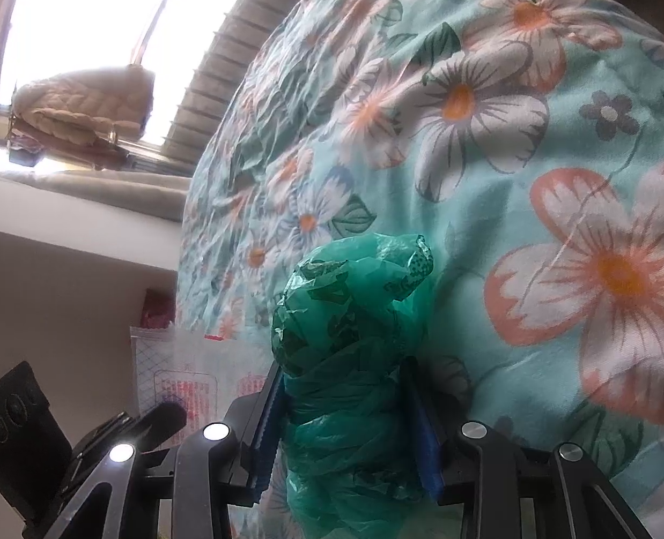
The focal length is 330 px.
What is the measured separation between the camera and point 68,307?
1.120m

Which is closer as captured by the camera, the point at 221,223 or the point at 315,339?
the point at 315,339

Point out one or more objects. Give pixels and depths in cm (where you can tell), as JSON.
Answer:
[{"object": "crumpled green plastic bag", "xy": [351, 366], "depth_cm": 9.5}, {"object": "quilt", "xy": [609, 162], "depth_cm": 6.4}, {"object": "folded beige blanket", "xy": [83, 103]}]

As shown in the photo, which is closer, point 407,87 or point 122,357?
point 407,87

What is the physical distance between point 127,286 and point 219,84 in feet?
5.260

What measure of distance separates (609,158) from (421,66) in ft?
0.318

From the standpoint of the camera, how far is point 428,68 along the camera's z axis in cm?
12.4

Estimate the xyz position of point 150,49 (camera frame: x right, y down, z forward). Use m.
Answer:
(-1.231, -1.494, 1.608)

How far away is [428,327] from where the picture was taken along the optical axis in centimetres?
10.9

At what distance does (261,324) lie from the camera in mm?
217

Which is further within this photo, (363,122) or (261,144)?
(261,144)

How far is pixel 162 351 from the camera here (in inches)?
6.66

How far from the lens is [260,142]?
0.977 feet

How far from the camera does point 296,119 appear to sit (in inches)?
9.76

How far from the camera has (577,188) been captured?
2.83 inches

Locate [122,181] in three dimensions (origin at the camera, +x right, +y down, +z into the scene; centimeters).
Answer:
(-100.7, -43.6, 131.9)

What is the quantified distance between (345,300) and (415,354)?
1.46 inches

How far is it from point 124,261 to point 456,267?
4.510ft
